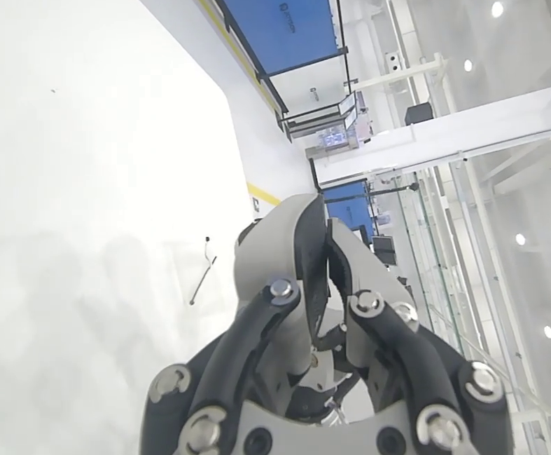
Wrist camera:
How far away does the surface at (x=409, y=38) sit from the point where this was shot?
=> 435.4 cm
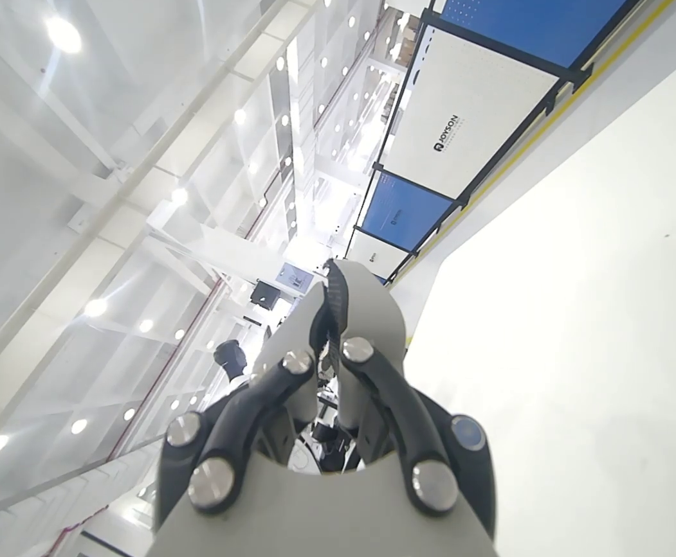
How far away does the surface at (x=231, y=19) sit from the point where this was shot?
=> 426.7 cm
